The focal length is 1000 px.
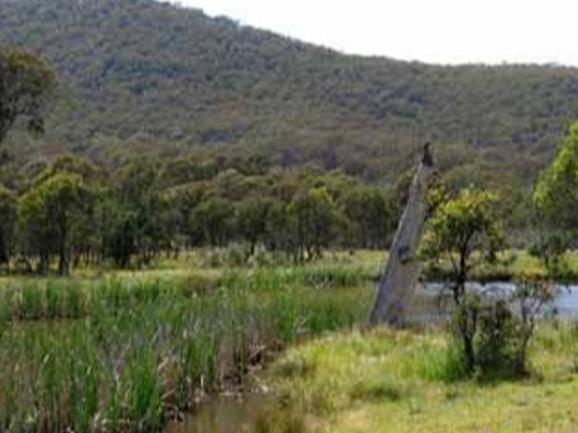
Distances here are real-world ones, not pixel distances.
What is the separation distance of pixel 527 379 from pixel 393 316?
8.42 m

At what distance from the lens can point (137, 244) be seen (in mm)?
54386

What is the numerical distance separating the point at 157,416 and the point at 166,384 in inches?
55.4

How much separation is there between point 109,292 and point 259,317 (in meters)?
7.89

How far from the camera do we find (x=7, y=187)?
7038 centimetres

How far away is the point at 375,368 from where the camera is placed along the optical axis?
1774cm

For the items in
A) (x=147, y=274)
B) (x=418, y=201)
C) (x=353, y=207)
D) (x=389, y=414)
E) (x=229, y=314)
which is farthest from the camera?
(x=353, y=207)

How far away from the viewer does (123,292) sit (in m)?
29.3

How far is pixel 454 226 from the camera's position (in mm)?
24510

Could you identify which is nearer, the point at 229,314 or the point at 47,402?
the point at 47,402

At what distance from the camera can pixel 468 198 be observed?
24.6m

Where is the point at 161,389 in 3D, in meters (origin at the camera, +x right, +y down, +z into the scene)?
(-2.00, 2.71, 15.74)

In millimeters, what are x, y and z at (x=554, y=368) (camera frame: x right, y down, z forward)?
(4466, 2565, 16872)

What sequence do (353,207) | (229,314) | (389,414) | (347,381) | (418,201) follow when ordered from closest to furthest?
(389,414) < (347,381) < (229,314) < (418,201) < (353,207)

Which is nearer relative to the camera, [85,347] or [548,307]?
[85,347]

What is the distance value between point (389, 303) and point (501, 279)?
1127 inches

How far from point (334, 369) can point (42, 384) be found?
589 centimetres

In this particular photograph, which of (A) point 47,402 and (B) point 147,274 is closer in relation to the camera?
(A) point 47,402

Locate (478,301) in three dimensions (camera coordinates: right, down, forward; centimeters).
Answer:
(312, 140, 1650)

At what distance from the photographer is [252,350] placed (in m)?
21.2

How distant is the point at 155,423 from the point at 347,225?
5725 centimetres

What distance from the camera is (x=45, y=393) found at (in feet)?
46.6

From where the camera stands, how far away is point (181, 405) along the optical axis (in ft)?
54.1
